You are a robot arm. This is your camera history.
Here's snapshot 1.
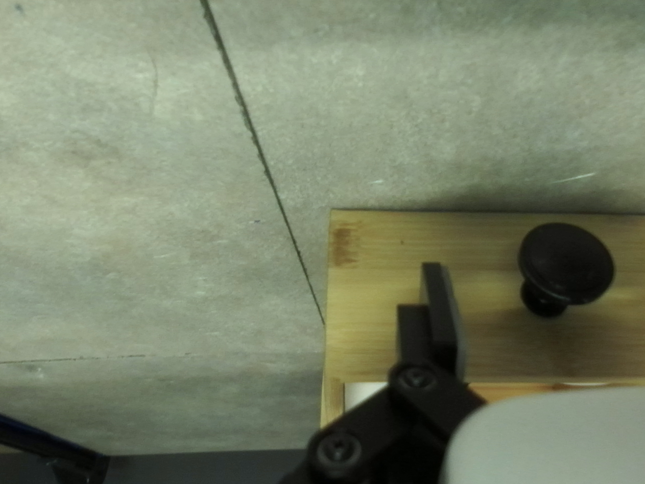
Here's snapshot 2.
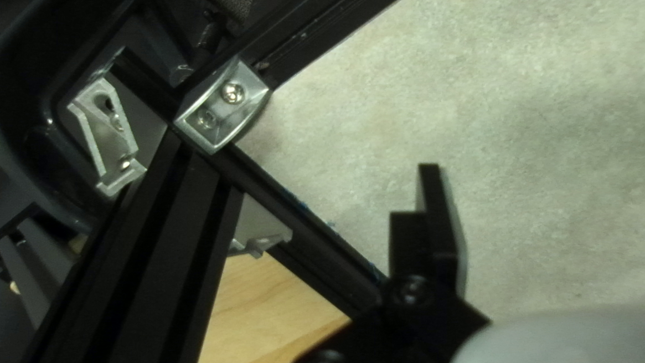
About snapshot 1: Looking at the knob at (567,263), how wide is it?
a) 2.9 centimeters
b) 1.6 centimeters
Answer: a
